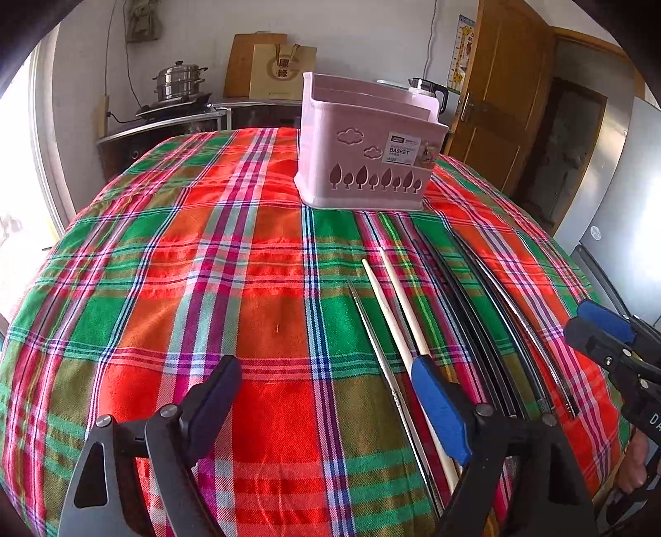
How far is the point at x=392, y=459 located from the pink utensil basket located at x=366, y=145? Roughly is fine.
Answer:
10in
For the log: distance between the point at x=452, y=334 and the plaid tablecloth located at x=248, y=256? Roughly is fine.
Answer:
6in
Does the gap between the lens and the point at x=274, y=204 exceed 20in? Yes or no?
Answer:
no
